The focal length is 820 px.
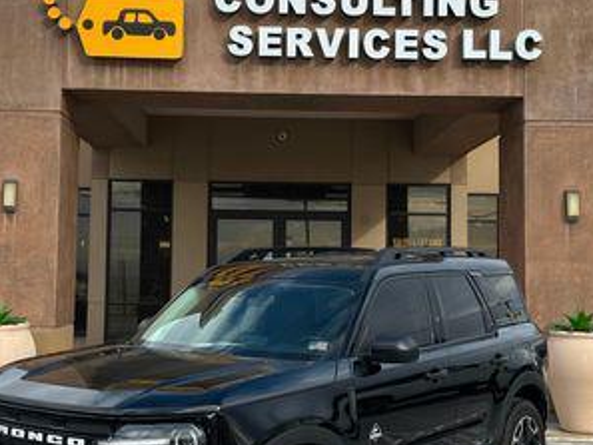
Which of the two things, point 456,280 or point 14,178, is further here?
point 14,178

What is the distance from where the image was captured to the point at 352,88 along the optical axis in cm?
1004

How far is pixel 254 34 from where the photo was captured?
991 cm

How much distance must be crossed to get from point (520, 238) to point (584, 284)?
92 cm

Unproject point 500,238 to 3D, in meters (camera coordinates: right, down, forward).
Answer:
(2.76, 0.21, 11.16)

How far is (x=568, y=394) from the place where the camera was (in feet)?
29.6

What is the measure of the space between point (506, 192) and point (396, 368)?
6381 mm

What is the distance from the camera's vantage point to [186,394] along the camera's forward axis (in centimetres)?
391

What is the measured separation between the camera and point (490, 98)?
1025cm

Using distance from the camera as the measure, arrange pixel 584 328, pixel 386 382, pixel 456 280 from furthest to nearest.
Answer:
1. pixel 584 328
2. pixel 456 280
3. pixel 386 382

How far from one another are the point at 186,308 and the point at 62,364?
43.1 inches

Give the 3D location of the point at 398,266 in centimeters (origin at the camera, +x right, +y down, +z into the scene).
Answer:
(67, 29, 540)

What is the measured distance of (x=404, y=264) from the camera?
548cm

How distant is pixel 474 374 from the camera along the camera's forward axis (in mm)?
5674

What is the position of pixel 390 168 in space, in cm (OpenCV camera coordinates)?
(185, -107, 1623)

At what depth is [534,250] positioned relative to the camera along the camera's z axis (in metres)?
10.0

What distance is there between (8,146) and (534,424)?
6735 millimetres

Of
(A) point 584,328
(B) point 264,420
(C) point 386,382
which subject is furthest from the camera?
(A) point 584,328

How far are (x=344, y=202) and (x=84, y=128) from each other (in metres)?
5.64

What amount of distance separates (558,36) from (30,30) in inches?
251

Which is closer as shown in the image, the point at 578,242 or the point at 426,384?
the point at 426,384

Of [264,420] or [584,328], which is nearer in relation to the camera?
[264,420]

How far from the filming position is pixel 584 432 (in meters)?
9.08
